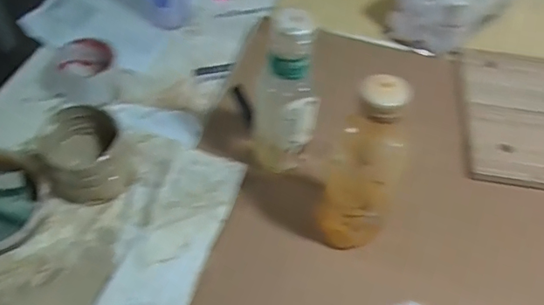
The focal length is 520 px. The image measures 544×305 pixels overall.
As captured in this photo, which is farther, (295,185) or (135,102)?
(135,102)

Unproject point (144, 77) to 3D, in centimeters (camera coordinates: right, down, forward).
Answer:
(-17.9, -10.5, 72.8)

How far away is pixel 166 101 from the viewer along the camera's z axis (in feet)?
2.21

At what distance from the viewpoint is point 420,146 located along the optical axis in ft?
2.17

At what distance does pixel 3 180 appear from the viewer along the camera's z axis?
58.4 cm

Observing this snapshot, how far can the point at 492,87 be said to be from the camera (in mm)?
715

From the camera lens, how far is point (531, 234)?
0.64 metres

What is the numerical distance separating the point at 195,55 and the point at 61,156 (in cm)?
27.0

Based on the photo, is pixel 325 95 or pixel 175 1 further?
pixel 175 1

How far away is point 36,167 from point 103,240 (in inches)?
4.32

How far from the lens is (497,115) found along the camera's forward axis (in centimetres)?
68.2

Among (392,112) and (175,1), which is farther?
(175,1)

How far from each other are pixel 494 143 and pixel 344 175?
27.5cm

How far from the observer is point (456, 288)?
620mm

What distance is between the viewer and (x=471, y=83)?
0.72 m

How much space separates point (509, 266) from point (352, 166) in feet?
0.98

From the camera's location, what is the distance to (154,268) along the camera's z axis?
529 mm

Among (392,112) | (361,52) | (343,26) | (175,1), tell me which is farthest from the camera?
(343,26)

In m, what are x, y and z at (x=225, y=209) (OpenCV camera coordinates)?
(-0.052, 0.064, 0.580)

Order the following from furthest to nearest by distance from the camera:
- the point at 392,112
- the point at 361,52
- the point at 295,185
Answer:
the point at 361,52, the point at 295,185, the point at 392,112

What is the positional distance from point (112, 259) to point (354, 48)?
1.249 ft

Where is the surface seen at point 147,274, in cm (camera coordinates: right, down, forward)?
(-12.8, 12.5, 52.5)

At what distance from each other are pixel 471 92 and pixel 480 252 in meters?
0.22
